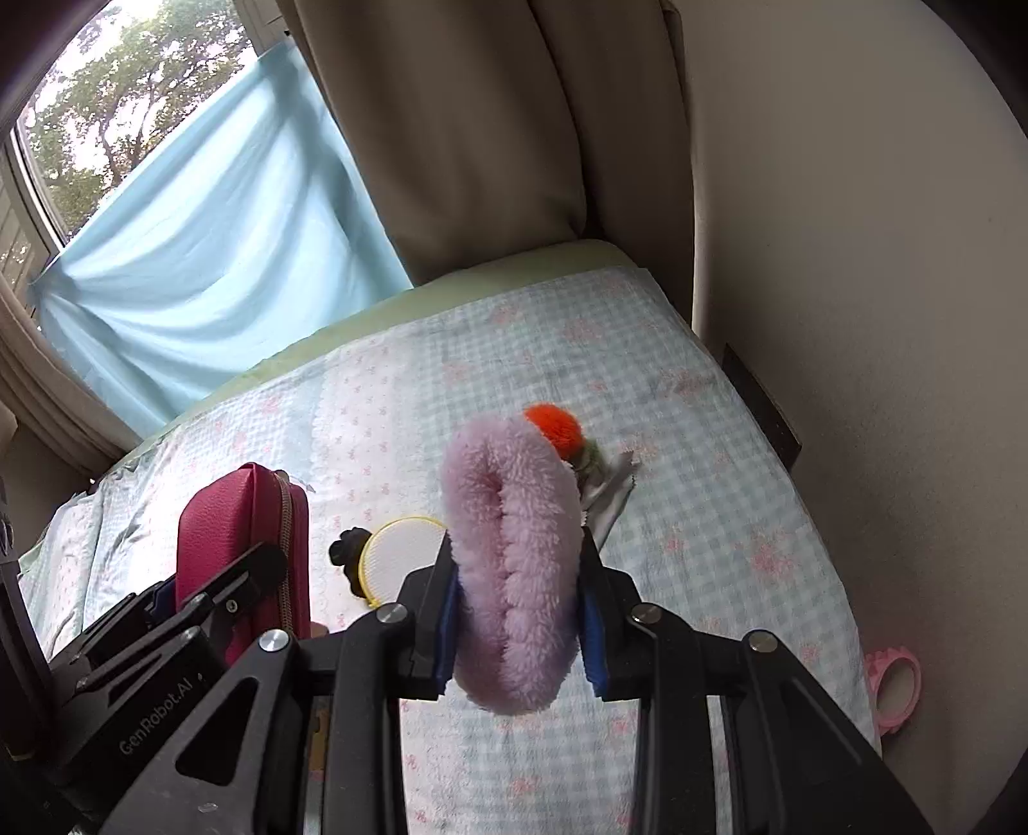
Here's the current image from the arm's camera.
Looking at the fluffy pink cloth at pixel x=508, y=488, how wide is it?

2.9 centimetres

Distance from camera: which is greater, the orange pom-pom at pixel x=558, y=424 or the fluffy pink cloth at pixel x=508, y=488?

the orange pom-pom

